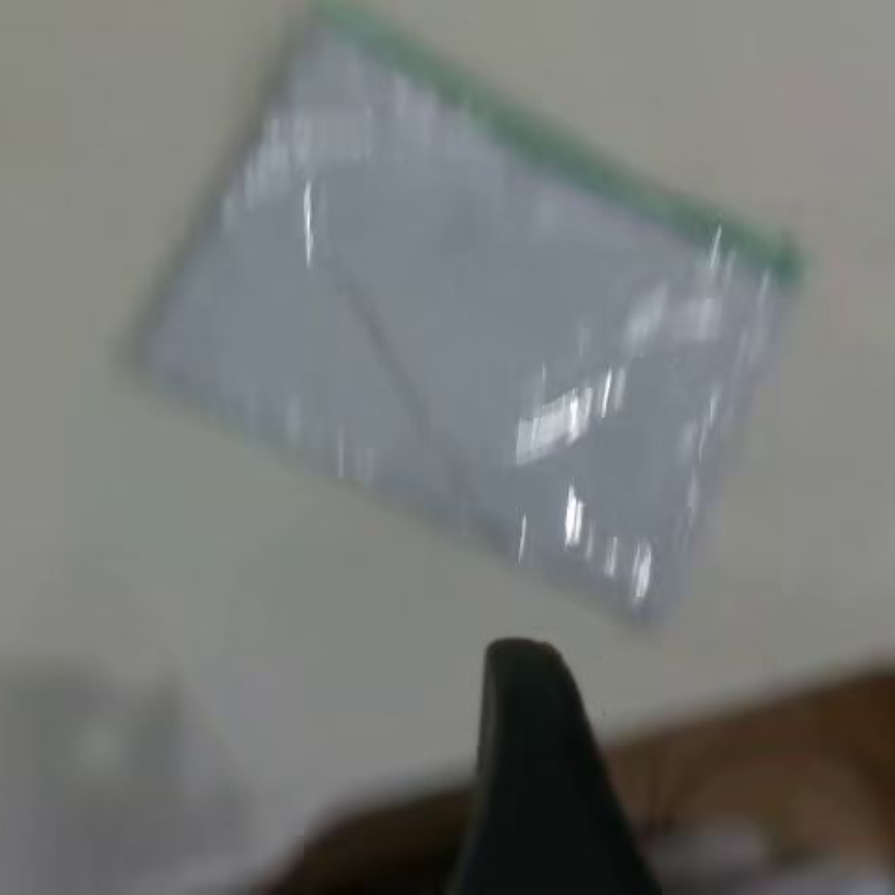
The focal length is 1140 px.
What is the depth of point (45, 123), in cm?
59.5
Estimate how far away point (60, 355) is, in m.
0.575
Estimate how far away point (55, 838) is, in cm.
52.7
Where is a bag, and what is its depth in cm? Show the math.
Position in the image: (472, 357)
Edges: (214, 177), (730, 441)
Apparent size = sqrt((730 - 214)**2 + (441 - 177)**2) = 580 px
True size ~ 32.1 cm
Distance = focal length * true size / apparent size = 1140 * 32.1 / 580 = 63.1 cm
